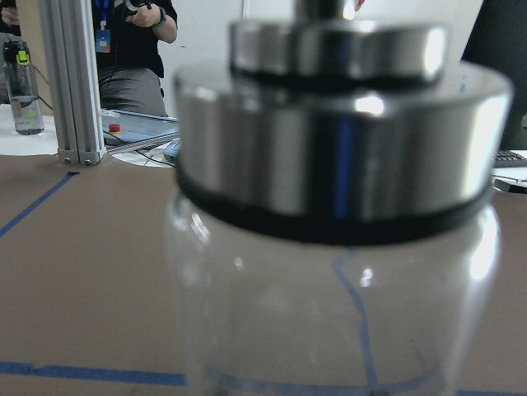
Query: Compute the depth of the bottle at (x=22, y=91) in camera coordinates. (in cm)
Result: 100.6 cm.
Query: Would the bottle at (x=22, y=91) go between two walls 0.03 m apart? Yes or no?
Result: No.
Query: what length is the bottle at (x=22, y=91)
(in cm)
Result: 23.6 cm.
